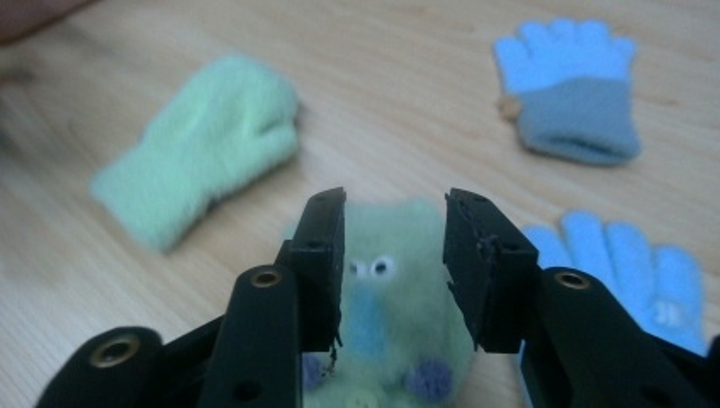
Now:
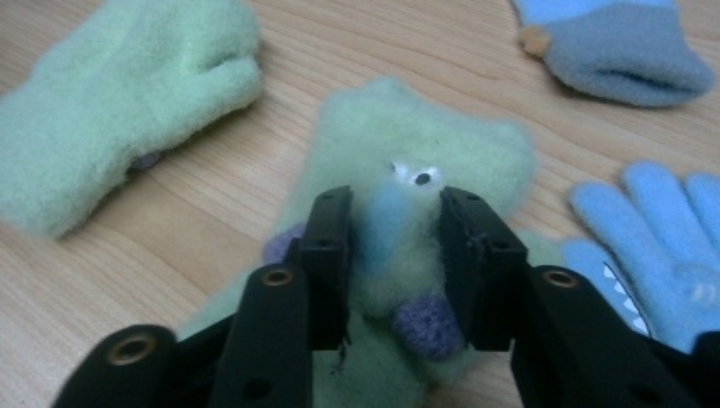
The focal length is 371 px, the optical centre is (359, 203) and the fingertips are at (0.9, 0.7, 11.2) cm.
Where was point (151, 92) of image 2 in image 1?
[224, 152]
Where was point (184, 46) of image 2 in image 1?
[245, 118]
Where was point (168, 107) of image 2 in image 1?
[235, 163]
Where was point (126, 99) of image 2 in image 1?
[207, 156]
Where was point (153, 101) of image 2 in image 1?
[225, 158]
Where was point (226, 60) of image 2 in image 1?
[273, 127]
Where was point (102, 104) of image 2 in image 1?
[192, 160]
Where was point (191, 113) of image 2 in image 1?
[250, 167]
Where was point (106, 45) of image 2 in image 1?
[193, 115]
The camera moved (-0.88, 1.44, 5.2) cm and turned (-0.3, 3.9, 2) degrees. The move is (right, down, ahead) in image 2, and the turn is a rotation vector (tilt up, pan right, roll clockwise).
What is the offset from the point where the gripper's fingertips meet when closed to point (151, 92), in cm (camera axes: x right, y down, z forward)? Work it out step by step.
In image 1: (224, 152)
Lens distortion: small
With the camera's turn undone = (224, 152) rotated by (0.3, -3.9, -2) degrees = (193, 154)
Shift in y = 154 - 92 = 62 px
Pixels from centre = 154 - 203 = -49 px
Depth = (focal length * move down - pixels from centre * move ahead) / shift = (371 * 1.44 - (-49) * 5.2) / 62 = (534.24 - (-254.8)) / 62 = 789.04 / 62 = 12.7 cm
Right of the camera = (x - centre x) * depth / focal length = (151 - 359) * 12.7 / 371 = -7.1 cm
Down from the camera = (y - centre y) * depth / focal length = (92 - 203) * 12.7 / 371 = -3.8 cm
From the fingertips = (right, down, depth) - fingertips = (-7.1, -3.8, 12.7) - (0.9, 0.7, 11.2) = (-8.0, -4.5, 1.5) cm
Between the fingers? no
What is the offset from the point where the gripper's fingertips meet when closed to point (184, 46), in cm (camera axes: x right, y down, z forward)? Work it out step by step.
In image 1: (245, 118)
Lens distortion: small
With the camera's turn undone = (245, 118) rotated by (0.3, -3.9, -2) degrees = (214, 118)
Shift in y = 118 - 46 = 72 px
Pixels from centre = 118 - 203 = -85 px
Depth = (focal length * move down - pixels from centre * move ahead) / shift = (371 * 1.44 - (-85) * 5.2) / 72 = (534.24 - (-442)) / 72 = 976.24 / 72 = 13.6 cm
Right of the camera = (x - centre x) * depth / focal length = (184 - 359) * 13.6 / 371 = -6.4 cm
Down from the camera = (y - centre y) * depth / focal length = (46 - 203) * 13.6 / 371 = -5.8 cm
From the fingertips = (right, down, depth) - fingertips = (-6.4, -5.8, 13.6) - (0.9, 0.7, 11.2) = (-7.3, -6.5, 2.4) cm
Between the fingers? no
